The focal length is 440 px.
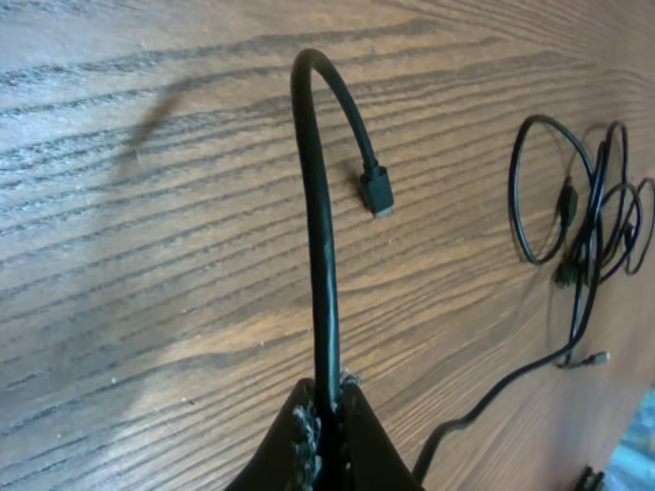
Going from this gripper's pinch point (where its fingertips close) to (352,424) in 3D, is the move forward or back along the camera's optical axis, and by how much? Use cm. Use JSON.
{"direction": "back", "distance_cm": 2.2}

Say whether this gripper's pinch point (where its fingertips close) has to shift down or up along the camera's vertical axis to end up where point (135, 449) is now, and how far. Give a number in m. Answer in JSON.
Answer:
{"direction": "down", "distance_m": 0.032}

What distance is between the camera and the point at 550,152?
35.0 centimetres

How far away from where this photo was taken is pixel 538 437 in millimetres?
416

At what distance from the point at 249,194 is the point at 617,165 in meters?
0.485

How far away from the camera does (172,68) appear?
0.448 feet

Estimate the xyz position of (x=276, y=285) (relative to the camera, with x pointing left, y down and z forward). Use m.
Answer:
(0.020, 0.016, 0.175)

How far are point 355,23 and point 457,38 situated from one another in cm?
8.2

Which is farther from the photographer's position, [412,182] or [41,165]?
[412,182]

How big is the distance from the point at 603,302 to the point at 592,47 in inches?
11.55

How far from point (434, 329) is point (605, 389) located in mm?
466

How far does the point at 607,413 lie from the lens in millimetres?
613

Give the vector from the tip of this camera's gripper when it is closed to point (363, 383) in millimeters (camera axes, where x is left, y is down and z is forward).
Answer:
(-18, 35, 126)

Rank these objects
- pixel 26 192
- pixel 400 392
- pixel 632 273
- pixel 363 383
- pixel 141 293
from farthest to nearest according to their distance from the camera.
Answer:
pixel 632 273
pixel 400 392
pixel 363 383
pixel 141 293
pixel 26 192

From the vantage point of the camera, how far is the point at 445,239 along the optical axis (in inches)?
10.12

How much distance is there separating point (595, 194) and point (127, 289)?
43.8 cm

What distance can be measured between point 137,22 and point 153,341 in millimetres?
97

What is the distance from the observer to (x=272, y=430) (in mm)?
73

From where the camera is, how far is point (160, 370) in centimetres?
14.6

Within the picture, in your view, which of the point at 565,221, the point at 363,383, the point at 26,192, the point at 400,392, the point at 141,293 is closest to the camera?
the point at 26,192

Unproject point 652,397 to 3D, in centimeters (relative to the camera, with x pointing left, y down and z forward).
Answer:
(-64.8, 30.3, 86.3)

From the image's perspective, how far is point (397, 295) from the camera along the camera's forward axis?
9.09 inches

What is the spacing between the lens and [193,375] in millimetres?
154

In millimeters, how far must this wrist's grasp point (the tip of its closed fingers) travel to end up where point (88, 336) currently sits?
78

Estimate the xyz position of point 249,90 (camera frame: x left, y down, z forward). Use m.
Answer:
(0.027, -0.054, 0.155)

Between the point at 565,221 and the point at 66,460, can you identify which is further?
the point at 565,221

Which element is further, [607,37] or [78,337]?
[607,37]
